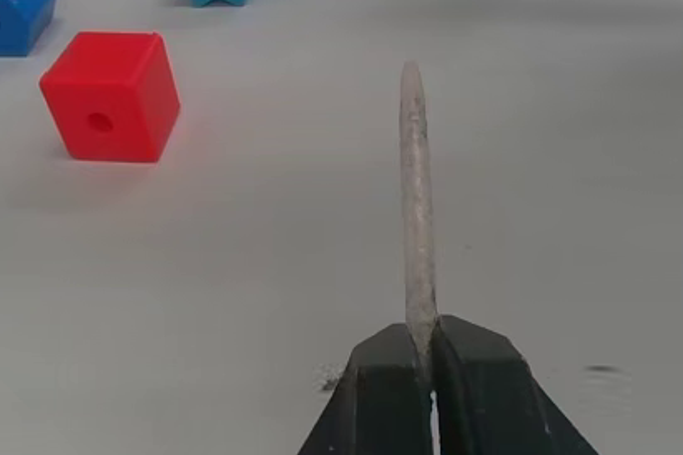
open gripper how much for the red block?
a) 2.6 cm
b) 4.1 cm
b) 4.1 cm
Let me know the depth of the red block.
a) 10.0 cm
b) 2.8 cm
c) 18.9 cm
d) 5.3 cm
c) 18.9 cm
